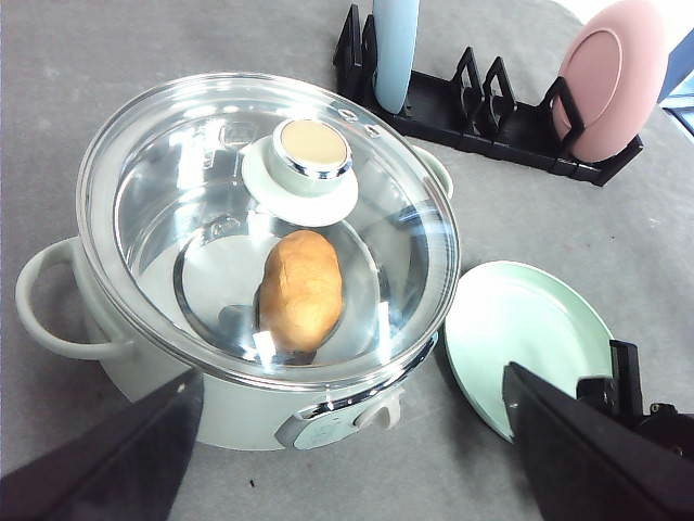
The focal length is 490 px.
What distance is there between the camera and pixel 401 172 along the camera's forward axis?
0.389 m

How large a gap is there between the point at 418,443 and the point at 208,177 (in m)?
0.277

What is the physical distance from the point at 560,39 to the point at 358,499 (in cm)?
92.7

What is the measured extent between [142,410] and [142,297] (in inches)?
7.01

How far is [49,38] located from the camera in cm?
52.4

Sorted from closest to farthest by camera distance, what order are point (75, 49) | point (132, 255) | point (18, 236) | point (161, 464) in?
point (161, 464), point (132, 255), point (18, 236), point (75, 49)

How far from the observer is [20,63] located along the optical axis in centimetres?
49.3

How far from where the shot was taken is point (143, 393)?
11.81 inches

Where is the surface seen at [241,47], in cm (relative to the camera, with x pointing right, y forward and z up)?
(-14.3, 62.1, 26.9)

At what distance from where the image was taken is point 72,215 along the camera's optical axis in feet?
1.392

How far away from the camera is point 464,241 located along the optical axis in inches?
22.26

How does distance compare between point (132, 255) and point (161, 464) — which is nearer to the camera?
point (161, 464)

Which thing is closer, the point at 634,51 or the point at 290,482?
the point at 290,482

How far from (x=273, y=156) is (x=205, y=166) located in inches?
5.10

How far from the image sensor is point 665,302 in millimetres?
624

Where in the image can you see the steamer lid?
[265, 217]

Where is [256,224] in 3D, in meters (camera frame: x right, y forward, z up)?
(-0.087, 0.436, 0.033)

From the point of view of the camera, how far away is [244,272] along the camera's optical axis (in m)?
0.411
